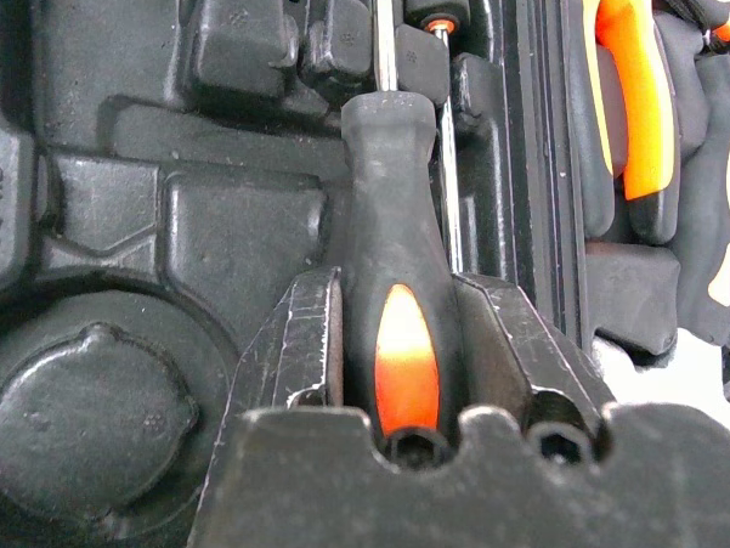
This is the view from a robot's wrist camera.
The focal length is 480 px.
Prompt: Would pixel (371, 266) be more than 5.1 inches from the camera in this shot? (Y/N)
Response: N

Prompt: How far is pixel (371, 266) away from pixel (601, 186)? Round it.
Response: 4 inches

Prompt: Tell me how far into the scene pixel (601, 186) sits, measured from the camera. Round it.
Response: 5 inches

